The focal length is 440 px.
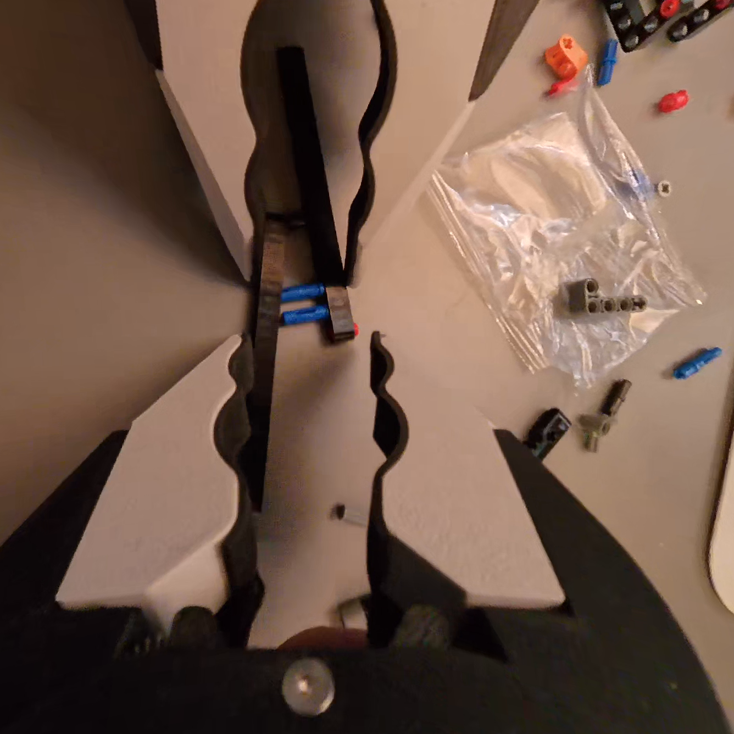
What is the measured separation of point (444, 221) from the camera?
0.588 feet

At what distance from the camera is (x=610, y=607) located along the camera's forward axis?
0.07 meters

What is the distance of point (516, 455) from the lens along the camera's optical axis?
0.09 m

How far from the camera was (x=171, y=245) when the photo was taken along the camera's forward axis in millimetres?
144

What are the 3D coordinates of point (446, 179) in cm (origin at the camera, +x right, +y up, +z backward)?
(2.9, 7.3, -18.0)

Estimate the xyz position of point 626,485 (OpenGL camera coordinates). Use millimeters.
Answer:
(109, -51, -205)

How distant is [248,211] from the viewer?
4.86 inches

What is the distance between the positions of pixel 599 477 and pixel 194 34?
0.21 m

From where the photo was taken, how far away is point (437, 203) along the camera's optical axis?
0.18m

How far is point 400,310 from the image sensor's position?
17.2cm

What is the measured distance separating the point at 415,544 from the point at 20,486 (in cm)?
12.9

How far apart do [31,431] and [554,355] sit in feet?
0.64

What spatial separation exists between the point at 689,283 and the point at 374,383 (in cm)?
17.1

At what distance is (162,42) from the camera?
0.313 feet

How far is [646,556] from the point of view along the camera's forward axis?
20.7 centimetres

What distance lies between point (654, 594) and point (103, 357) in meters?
0.15

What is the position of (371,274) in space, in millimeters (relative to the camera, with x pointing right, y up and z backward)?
(0, 34, -168)
